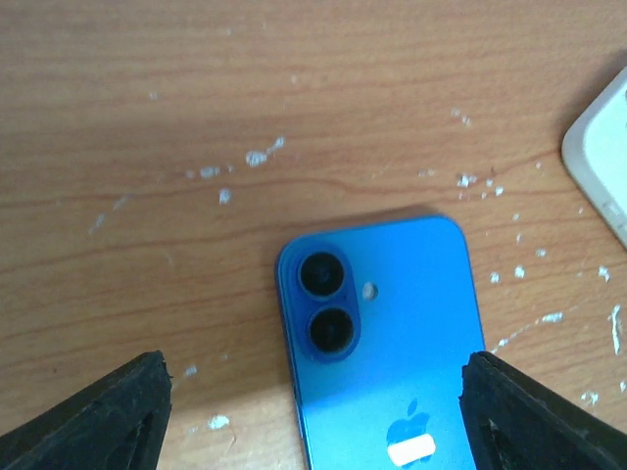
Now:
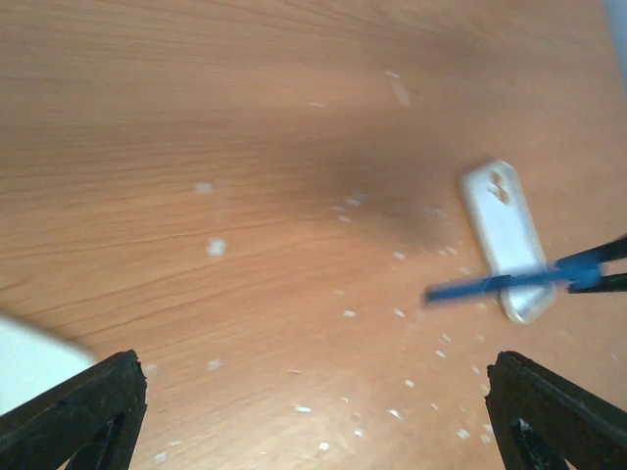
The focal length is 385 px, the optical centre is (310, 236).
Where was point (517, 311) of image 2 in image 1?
out of view
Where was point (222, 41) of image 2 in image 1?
out of view
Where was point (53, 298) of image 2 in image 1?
out of view
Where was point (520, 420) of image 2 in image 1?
on the gripper
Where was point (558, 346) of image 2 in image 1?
out of view
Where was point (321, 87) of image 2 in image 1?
out of view
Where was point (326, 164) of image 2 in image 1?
[185, 70]
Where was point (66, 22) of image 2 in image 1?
out of view
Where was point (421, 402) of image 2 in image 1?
out of view
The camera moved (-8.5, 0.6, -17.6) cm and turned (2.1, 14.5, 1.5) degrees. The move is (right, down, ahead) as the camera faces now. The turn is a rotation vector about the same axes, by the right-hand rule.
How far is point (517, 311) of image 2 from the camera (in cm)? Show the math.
Same point in image 1: out of view, so can't triangulate
Depth ≈ 37.5 cm
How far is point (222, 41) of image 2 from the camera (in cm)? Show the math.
Same point in image 1: out of view, so can't triangulate
Depth ≈ 25.8 cm
